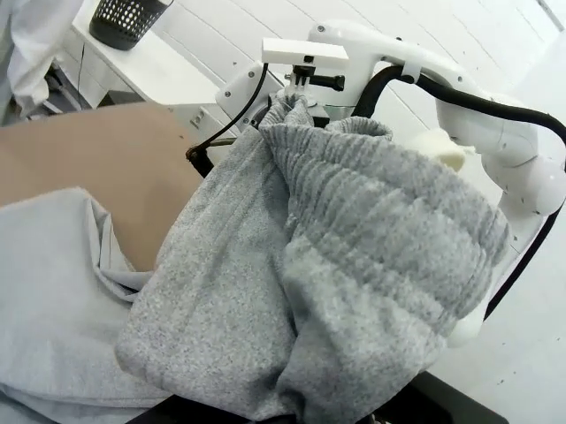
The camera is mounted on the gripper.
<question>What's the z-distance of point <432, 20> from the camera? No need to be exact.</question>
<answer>136 cm.</answer>
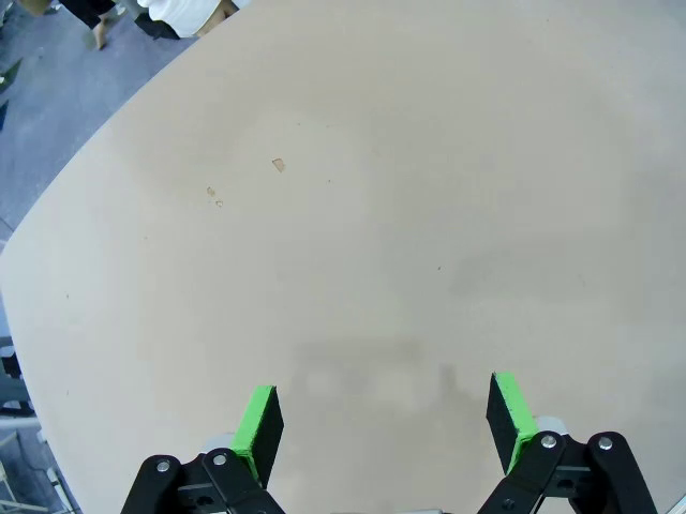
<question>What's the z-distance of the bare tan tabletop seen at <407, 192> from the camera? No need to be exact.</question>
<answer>25 cm.</answer>
